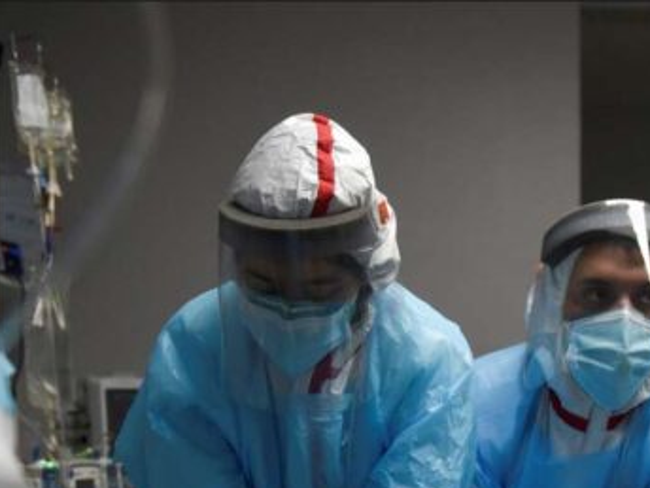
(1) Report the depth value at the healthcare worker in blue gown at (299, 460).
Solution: Approximately 263.5 cm.
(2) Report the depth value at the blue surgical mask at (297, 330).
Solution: Approximately 256.4 cm.
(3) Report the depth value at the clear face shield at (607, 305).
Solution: Approximately 282.2 cm.
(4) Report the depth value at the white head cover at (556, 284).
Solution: Approximately 288.8 cm.
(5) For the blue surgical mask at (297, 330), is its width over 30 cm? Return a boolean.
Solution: False
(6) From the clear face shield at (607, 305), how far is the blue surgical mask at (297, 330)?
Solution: Approximately 53.9 cm.
